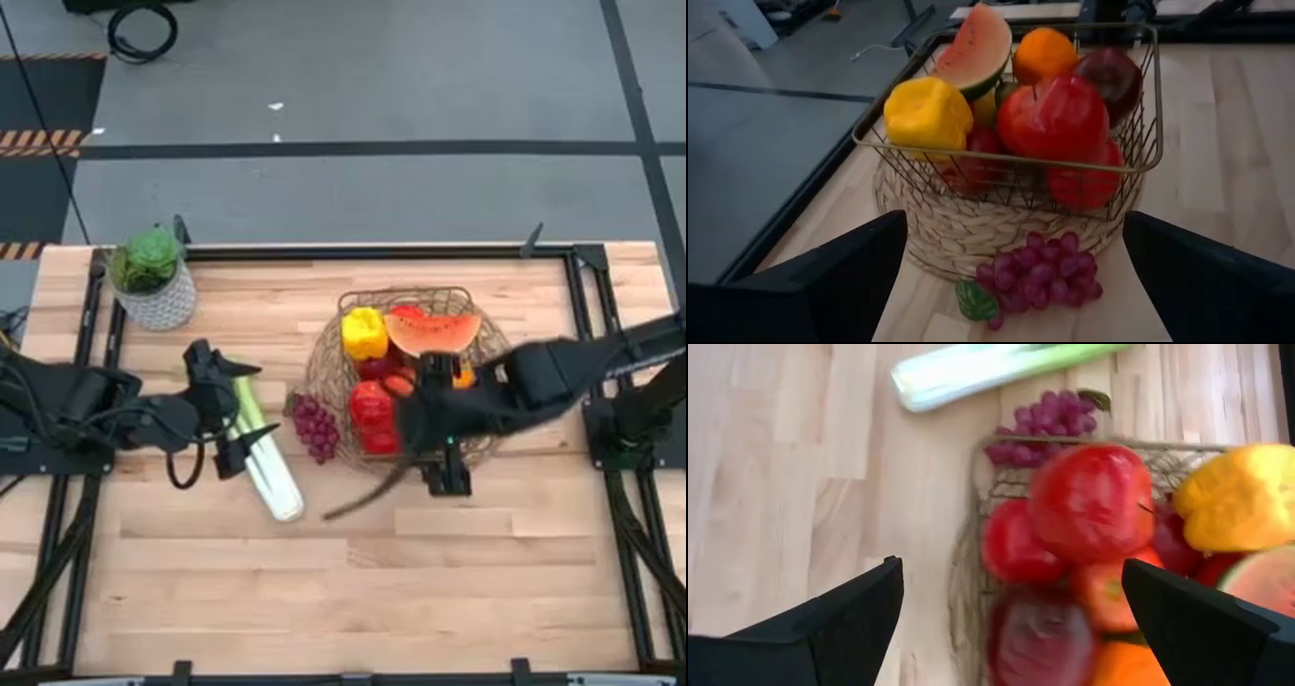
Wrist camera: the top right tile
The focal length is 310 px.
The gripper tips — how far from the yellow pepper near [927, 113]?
~191 mm
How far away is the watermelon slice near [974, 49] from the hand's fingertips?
~284 mm
